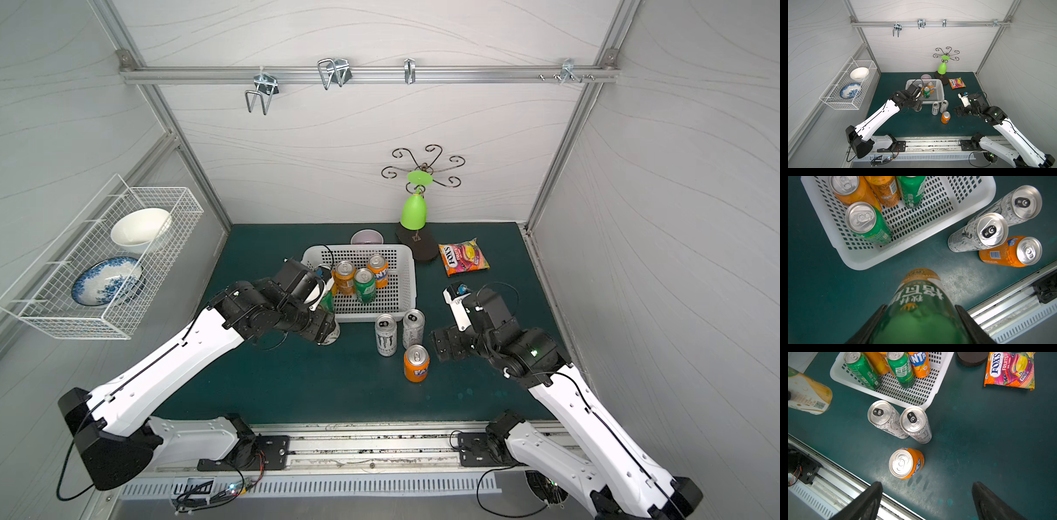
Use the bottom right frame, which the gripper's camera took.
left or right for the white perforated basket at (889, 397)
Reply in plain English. To bring the tool in line with the white perforated basket at (889, 397), nudge it left.
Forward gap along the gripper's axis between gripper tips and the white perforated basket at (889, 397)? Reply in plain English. Only counting the approach direction, the white perforated basket at (889, 397) is forward of the fingertip plane by 20.5 cm.
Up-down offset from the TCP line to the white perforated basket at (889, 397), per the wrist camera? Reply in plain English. Looking through the wrist camera, the vertical separation between the gripper's forward line and the white perforated basket at (889, 397) is 5.8 cm up.
